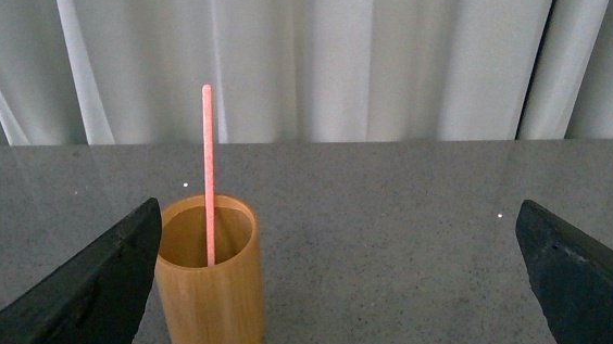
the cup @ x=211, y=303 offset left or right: 6.6 centimetres to the left
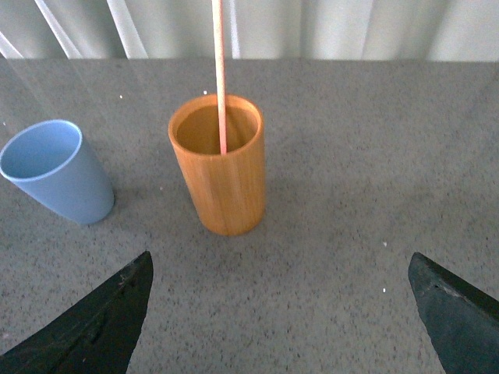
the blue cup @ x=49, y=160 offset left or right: 22.5 centimetres to the left
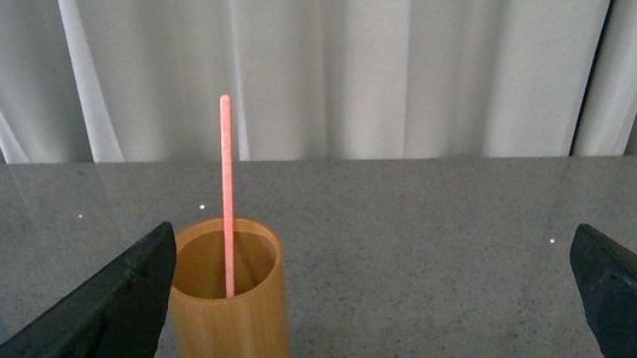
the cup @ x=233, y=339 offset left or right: 6.5 centimetres to the left
